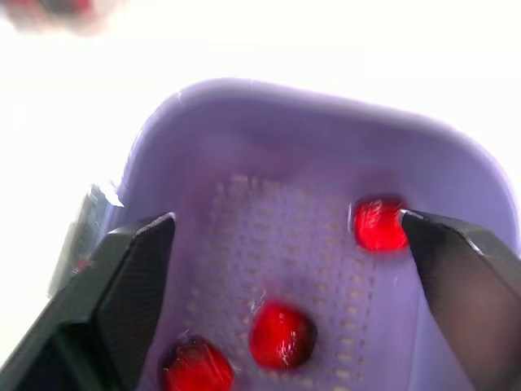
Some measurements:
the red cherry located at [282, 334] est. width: 1.3 inches
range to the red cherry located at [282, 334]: 6.2 inches
